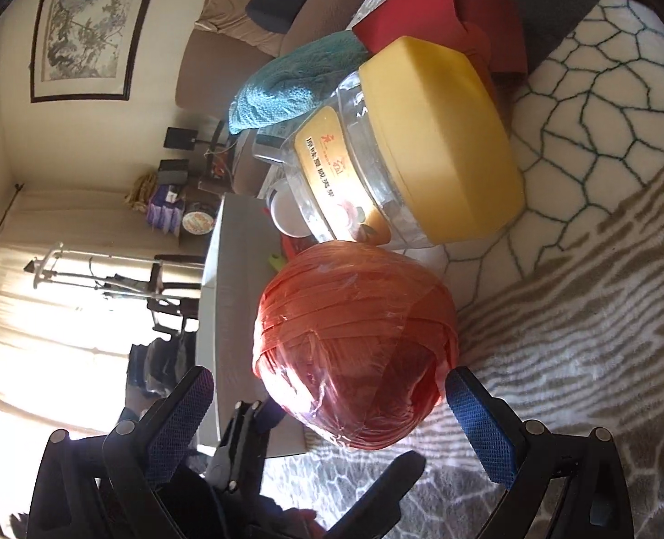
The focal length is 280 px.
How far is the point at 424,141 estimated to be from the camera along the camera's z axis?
90 mm

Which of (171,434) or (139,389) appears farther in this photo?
(139,389)

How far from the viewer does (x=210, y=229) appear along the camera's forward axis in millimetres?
1938

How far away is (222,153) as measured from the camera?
53.67 inches

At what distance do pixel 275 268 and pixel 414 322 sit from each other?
291 millimetres

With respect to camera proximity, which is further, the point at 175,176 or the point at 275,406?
the point at 175,176

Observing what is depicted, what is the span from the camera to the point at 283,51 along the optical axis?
87.6 cm

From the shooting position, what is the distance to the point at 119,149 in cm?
156.7

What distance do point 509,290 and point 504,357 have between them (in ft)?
0.11

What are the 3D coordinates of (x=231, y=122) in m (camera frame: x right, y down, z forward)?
(-0.092, -0.137, 0.224)

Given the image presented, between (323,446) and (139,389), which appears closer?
(323,446)

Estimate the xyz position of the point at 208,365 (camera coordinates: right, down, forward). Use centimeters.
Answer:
(-27.4, 21.1, 55.7)

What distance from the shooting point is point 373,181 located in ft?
0.41

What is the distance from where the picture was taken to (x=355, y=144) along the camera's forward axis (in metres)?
0.12

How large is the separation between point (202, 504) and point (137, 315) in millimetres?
1840

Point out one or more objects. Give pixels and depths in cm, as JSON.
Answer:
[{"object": "yellow lid", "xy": [408, 164], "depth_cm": 10.2}]

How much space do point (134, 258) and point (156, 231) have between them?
0.70m

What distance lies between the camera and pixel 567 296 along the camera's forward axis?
3.61 inches
